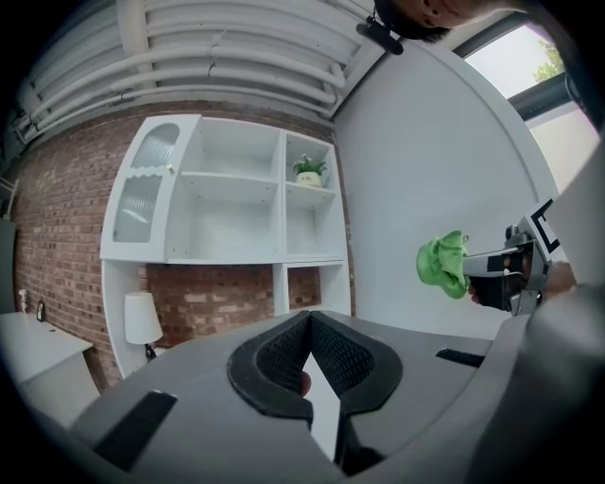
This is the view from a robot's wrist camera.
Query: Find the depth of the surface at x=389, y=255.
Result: 0.78 meters
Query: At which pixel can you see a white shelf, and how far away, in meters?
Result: x=232, y=180, 0.50 meters
